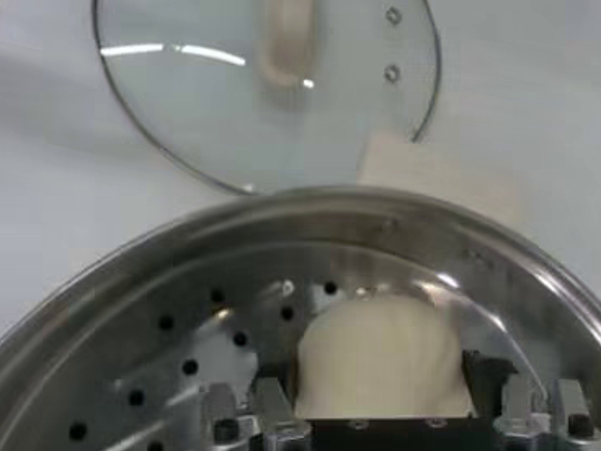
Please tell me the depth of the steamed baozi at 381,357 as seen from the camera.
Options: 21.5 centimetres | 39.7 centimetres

21.5 centimetres

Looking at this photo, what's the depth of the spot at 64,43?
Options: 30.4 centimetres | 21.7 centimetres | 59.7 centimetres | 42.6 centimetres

42.6 centimetres

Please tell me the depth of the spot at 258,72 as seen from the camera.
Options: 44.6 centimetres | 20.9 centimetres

44.6 centimetres

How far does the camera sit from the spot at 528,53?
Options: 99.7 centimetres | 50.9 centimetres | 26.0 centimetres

50.9 centimetres

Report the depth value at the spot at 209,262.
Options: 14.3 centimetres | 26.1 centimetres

26.1 centimetres

